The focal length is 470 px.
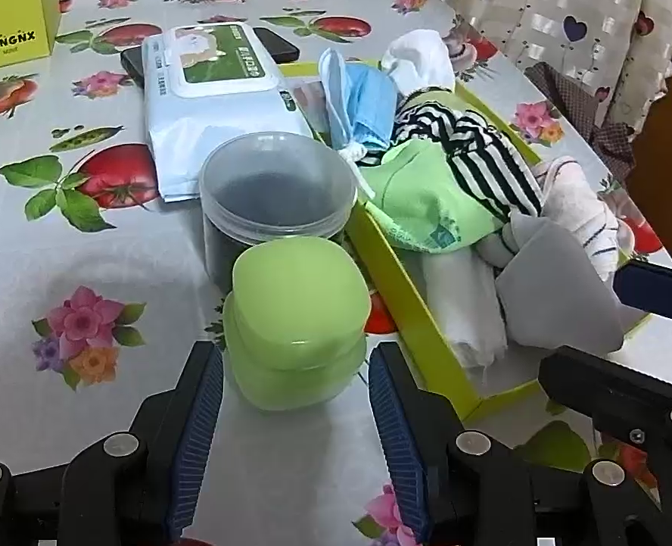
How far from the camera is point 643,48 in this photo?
692 millimetres

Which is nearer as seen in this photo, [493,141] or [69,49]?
[493,141]

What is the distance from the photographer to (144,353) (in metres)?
0.200

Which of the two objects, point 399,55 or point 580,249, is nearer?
point 580,249

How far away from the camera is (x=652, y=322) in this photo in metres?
0.268

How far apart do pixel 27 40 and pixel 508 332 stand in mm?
486

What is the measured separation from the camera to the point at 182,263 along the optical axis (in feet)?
0.779

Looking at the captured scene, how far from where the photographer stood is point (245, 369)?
0.171 meters

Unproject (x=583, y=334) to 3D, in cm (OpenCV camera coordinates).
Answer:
(11.6, 3.0, 19.5)

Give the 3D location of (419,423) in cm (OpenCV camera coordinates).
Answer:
(1.7, 3.0, 9.0)

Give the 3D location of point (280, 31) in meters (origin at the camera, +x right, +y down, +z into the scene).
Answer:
(-0.058, -0.267, 0.464)

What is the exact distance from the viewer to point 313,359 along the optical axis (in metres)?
0.156

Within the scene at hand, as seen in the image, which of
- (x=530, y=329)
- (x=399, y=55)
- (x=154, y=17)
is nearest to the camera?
(x=530, y=329)

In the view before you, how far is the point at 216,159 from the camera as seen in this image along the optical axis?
8.03 inches

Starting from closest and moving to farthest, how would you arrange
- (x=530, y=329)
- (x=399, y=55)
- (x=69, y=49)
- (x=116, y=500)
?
(x=116, y=500) → (x=530, y=329) → (x=399, y=55) → (x=69, y=49)

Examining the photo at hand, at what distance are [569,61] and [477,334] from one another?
2.576 ft

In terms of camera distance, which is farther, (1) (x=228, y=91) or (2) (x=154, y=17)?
(2) (x=154, y=17)

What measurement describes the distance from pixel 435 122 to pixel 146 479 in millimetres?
289

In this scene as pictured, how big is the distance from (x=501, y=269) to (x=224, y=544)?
0.613 feet

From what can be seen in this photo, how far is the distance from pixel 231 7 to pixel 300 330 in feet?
1.659

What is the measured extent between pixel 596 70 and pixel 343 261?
2.787 feet

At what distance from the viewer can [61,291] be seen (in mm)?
211

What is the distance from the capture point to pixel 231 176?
205 millimetres
